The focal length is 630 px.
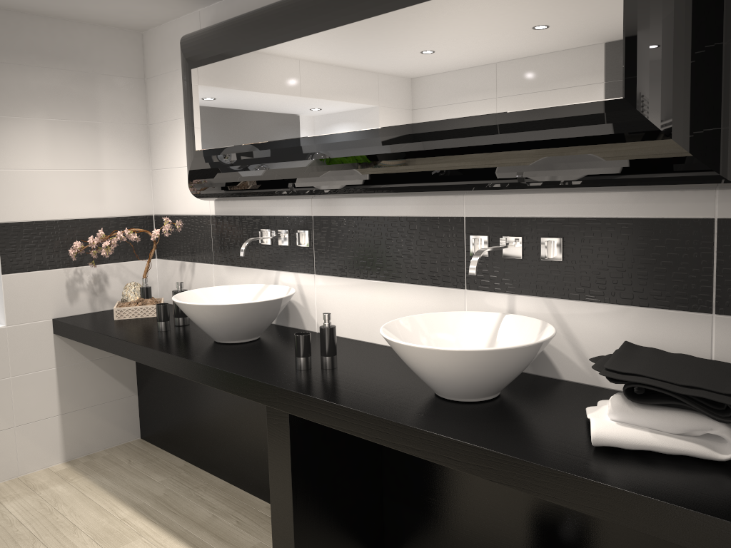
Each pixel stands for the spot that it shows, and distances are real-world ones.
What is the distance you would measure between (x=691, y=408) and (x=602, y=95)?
85cm

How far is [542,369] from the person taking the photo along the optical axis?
7.28 ft

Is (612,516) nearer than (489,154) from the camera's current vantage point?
Yes

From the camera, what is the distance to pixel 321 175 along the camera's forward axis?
2.59m

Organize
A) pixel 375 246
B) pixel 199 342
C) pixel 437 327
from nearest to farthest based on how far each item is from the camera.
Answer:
pixel 437 327, pixel 375 246, pixel 199 342

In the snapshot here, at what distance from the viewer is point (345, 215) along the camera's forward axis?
2830 mm

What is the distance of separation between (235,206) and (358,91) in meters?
1.29

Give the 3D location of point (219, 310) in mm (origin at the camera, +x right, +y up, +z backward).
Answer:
(-616, -243, -2671)

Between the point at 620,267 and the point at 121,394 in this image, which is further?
the point at 121,394

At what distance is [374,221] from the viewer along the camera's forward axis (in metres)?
2.71

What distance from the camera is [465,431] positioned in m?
1.73

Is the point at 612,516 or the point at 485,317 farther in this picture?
the point at 485,317

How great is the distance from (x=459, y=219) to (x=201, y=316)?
1.18 m

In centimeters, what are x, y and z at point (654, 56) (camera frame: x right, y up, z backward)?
(75, 51, -164)

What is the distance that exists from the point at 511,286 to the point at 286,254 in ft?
4.13

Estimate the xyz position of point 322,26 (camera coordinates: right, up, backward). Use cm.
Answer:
(-17, 88, -245)

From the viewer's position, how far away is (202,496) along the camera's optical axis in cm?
320

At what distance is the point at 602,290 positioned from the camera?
205 cm

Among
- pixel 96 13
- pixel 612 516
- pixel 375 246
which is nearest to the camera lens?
pixel 612 516

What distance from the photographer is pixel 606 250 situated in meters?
2.02

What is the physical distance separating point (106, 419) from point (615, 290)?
10.2 feet

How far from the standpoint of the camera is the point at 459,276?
2.43 m

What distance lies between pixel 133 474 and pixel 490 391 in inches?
94.6
